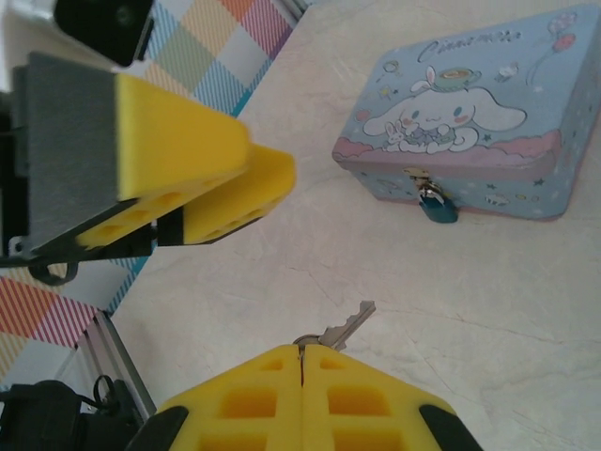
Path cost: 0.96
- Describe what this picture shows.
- Yellow-fingered robot grippers are over a pale surface, with a metal key near one of them and a locked, pale blue cartoon tin nearby.
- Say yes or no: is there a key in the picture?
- Yes, there is a key.
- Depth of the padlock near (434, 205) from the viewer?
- Approximately 0.300 m
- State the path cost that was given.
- The path cost given is 0.96.
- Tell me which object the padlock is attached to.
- The padlock is attached to the front of the pale blue cartoon tin.
